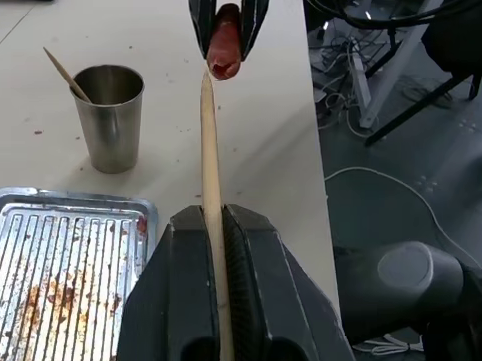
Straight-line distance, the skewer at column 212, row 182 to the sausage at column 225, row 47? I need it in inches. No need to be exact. 4 in.
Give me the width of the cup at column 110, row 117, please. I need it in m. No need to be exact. 0.05 m.
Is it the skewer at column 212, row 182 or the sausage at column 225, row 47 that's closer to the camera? The skewer.
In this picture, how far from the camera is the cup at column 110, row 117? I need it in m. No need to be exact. 0.31 m.
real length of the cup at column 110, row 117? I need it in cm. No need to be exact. 9 cm.
